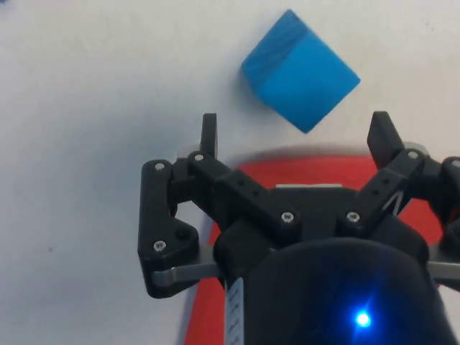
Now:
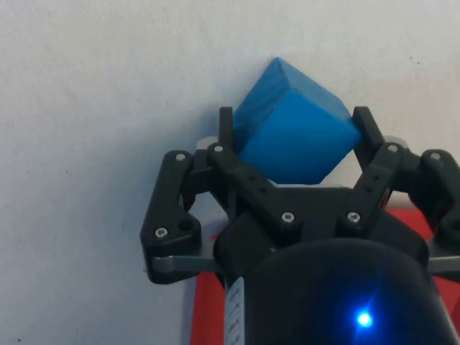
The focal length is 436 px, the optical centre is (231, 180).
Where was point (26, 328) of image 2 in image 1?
[58, 238]
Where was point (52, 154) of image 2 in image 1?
[107, 77]
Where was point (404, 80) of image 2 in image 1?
[417, 44]
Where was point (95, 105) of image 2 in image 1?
[151, 35]
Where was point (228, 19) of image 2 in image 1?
out of view
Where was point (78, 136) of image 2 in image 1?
[132, 62]
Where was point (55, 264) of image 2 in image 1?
[94, 179]
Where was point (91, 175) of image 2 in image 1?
[137, 100]
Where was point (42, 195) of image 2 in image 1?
[93, 113]
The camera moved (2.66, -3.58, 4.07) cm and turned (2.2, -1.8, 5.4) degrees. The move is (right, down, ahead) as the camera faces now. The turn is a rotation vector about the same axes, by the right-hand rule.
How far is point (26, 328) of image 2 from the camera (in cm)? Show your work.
Same point in image 1: (58, 238)
Lens distortion: small
With the camera's turn undone = (58, 238) rotated by (-2.2, 1.8, -5.4) degrees = (80, 270)
Shift in y = 270 - 328 = -58 px
Pixels from centre = 270 - 180 = 90 px
Depth = (focal length × move down - pixels from centre × move ahead) / shift = (436 × (-3.58) - 90 × 4.07) / (-58) = (-1560.88 - 366.3) / (-58) = -1927.18 / (-58) = 33.2 cm
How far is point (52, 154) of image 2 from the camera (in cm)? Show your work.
Same point in image 1: (107, 77)
Lens distortion: small
With the camera's turn undone = (107, 77) rotated by (-2.2, 1.8, -5.4) degrees = (114, 107)
Shift in x = 114 - 52 = 62 px
Pixels from centre = 114 - 231 = -117 px
Depth = (focal length × move right - pixels from centre × move ahead) / shift = (436 × 2.66 - (-117) × 4.07) / 62 = (1159.76 - (-476.19)) / 62 = 1635.95 / 62 = 26.4 cm
